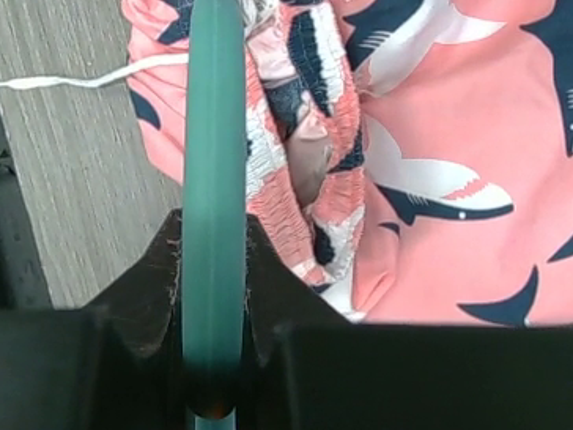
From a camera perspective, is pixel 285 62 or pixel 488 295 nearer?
pixel 285 62

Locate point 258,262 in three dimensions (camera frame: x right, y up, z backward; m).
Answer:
(-0.005, -0.008, -0.108)

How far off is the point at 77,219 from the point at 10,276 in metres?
0.057

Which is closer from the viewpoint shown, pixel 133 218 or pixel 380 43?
pixel 380 43

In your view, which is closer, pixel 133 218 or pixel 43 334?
pixel 43 334

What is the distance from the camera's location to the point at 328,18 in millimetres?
286

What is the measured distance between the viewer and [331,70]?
0.955 ft

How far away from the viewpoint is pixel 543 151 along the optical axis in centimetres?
31.6

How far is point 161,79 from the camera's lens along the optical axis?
31.4cm

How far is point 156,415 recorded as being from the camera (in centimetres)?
6.8

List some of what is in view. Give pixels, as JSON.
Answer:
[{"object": "hanger", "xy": [213, 60]}]

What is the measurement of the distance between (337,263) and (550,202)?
11.5 cm

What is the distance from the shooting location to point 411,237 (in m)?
0.332

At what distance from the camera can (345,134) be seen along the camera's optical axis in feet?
0.981

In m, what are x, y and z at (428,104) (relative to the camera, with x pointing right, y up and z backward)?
(0.072, 0.057, -0.319)

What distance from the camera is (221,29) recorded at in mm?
89

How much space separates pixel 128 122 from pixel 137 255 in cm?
7.8

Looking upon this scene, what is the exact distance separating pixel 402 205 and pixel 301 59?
0.097 metres
